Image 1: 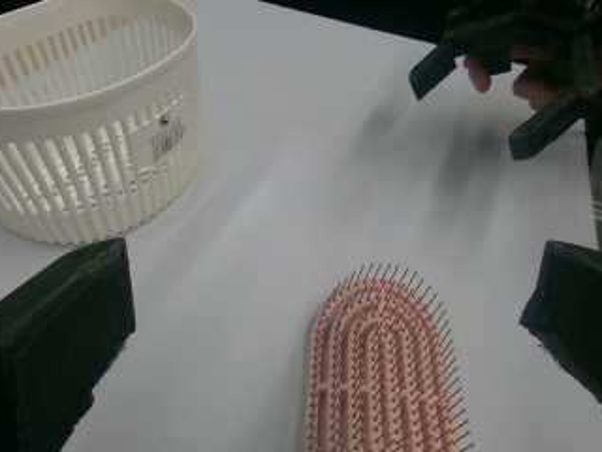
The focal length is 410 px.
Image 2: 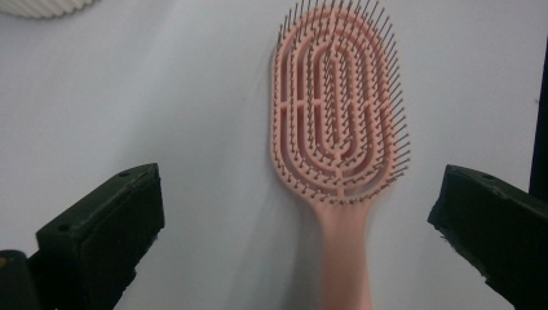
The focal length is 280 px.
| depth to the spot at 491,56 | 0.179 meters |
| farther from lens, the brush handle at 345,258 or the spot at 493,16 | the spot at 493,16 |
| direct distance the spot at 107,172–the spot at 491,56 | 0.252 meters |
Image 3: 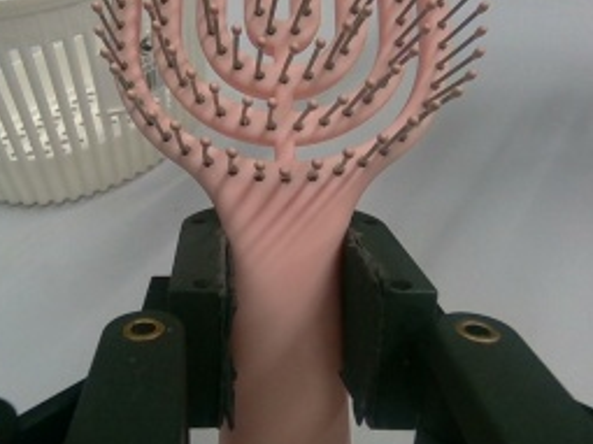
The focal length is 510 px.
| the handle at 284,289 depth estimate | 0.087 meters |
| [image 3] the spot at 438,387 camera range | 0.073 meters |
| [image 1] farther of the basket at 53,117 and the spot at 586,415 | the spot at 586,415 |
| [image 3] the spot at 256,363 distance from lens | 0.088 meters |
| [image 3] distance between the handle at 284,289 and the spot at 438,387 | 0.028 meters |
